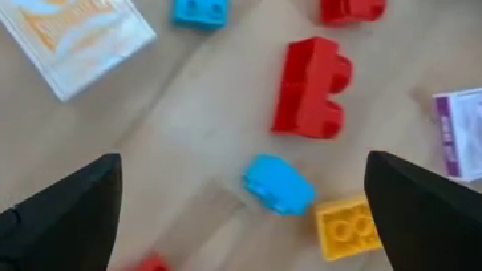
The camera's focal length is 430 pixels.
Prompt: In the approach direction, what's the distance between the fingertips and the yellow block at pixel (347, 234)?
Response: 13.4 centimetres

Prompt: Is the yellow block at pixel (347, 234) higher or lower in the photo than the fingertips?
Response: lower

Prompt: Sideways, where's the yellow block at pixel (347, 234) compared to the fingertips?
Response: right: 8.0 centimetres

